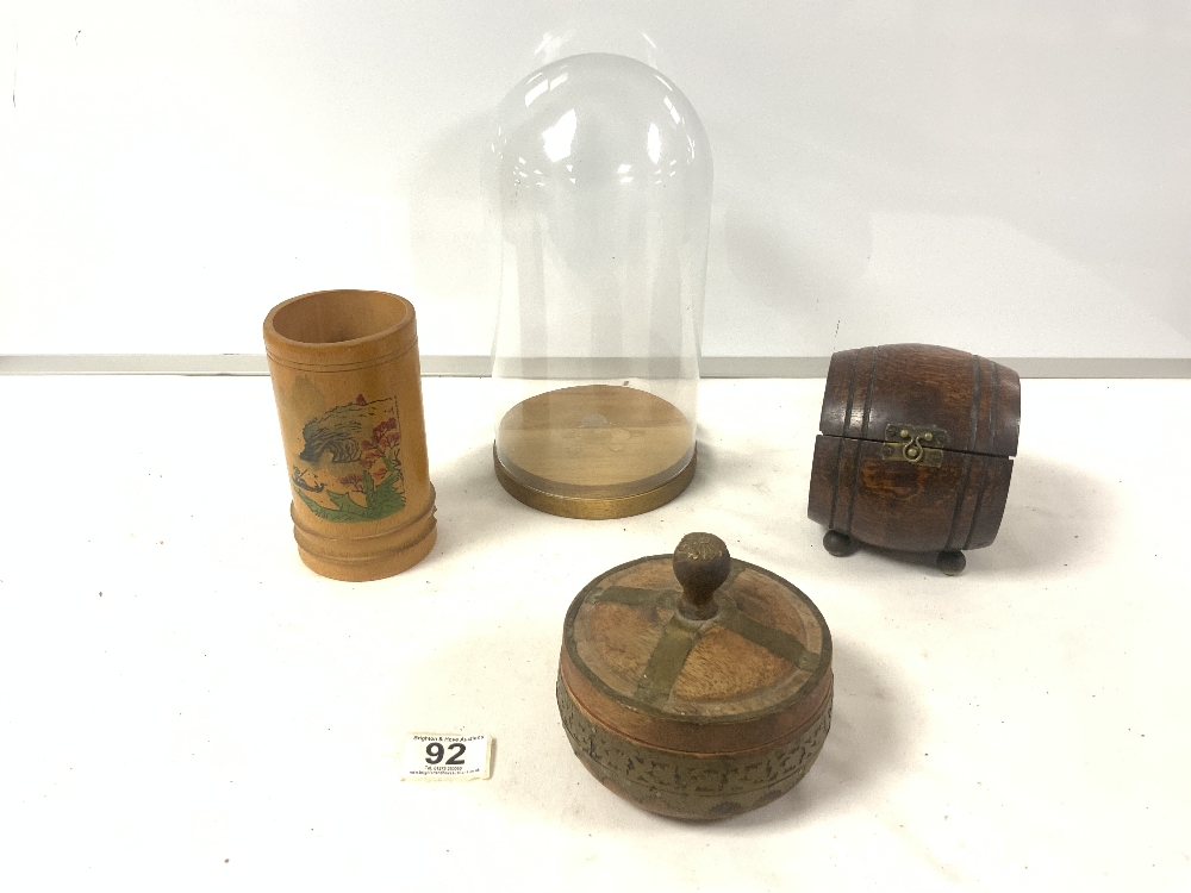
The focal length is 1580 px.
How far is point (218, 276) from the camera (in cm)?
119.4
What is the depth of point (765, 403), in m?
1.156
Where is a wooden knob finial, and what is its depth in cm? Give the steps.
Location: (700, 573)
Endpoints: (696, 619), (704, 534)
Apparent span = √((704 - 696)² + (619 - 534)²) = 85 px
Actual span ≈ 4.1 cm
Distance = focal length × actual span / apparent span = 1580 × 4.1 / 85 = 76.2 cm
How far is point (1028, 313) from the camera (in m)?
1.192
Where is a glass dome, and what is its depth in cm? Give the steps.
Location: (600, 286)
Endpoints: (593, 514), (604, 54)
Apparent span = √((604 - 593)² + (514 - 54)²) = 460 px
Actual span ≈ 30.5 cm
Distance = focal length × actual span / apparent span = 1580 × 30.5 / 460 = 104.8 cm
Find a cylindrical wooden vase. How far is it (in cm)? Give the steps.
Location: (353, 430)
Endpoints: (334, 292), (372, 578)
Apparent span = √((372 - 334)² + (578 - 292)²) = 289 px
Actual span ≈ 16.5 cm
Distance = focal length × actual span / apparent span = 1580 × 16.5 / 289 = 90.2 cm
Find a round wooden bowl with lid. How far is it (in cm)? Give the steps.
Location: (696, 681)
Endpoints: (572, 605), (817, 755)
Apparent span = √((817 - 572)² + (755 - 605)²) = 287 px
Actual span ≈ 13.7 cm
Distance = focal length × actual span / apparent span = 1580 × 13.7 / 287 = 75.4 cm
